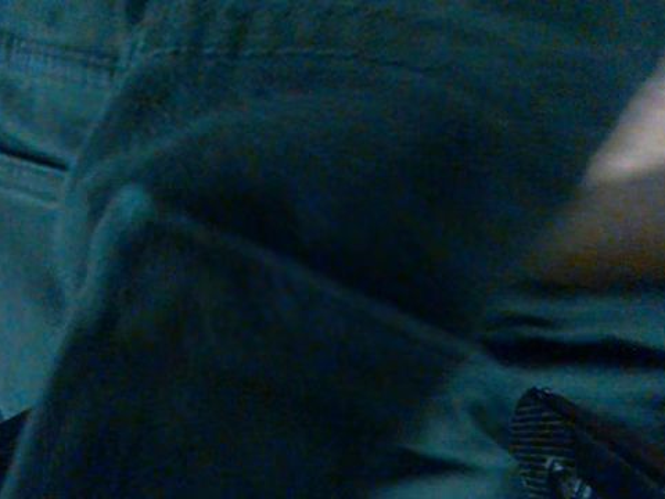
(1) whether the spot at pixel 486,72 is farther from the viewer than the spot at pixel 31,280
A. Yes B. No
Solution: B.
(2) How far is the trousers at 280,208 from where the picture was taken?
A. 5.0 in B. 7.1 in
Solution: B.
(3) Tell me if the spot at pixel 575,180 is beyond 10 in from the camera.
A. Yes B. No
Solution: B.
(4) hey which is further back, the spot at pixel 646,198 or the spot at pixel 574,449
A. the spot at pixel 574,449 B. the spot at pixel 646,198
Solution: B.
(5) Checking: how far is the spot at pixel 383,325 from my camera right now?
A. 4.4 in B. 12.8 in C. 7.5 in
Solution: C.
